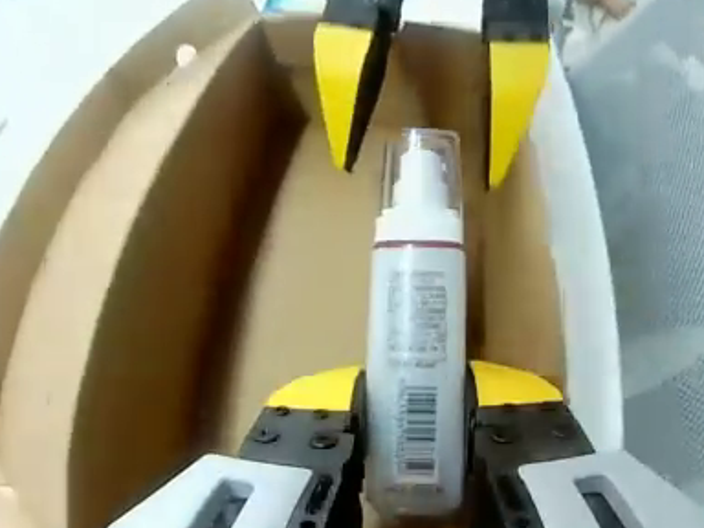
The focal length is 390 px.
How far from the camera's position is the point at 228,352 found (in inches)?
7.76

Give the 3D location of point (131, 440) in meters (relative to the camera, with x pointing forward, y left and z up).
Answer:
(0.129, 0.093, -0.076)

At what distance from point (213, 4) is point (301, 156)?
0.126 metres

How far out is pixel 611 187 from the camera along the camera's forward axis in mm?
274

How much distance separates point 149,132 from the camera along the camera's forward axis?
174 mm

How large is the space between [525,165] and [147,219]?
159 millimetres

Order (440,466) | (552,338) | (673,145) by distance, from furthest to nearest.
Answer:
(673,145)
(552,338)
(440,466)

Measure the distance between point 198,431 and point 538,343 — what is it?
16.4 cm

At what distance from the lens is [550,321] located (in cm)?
11.8

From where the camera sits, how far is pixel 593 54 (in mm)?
293

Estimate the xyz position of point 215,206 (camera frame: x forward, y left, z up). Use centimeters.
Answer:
(19.5, 7.3, 2.8)

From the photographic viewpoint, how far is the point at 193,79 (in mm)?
189

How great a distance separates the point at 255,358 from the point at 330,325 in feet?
0.145

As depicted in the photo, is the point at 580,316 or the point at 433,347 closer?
the point at 433,347

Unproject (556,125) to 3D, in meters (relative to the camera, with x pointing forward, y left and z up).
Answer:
(0.283, -0.174, 0.116)

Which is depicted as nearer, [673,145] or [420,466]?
[420,466]

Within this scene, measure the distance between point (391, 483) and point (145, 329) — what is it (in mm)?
110

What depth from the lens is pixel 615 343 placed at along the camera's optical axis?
7.78 inches

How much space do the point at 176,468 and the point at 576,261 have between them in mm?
265

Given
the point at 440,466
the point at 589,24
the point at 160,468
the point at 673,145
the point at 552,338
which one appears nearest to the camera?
the point at 440,466

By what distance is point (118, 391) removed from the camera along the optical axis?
0.123 metres

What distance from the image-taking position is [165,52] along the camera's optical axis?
0.242m

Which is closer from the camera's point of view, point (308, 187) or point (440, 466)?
point (440, 466)
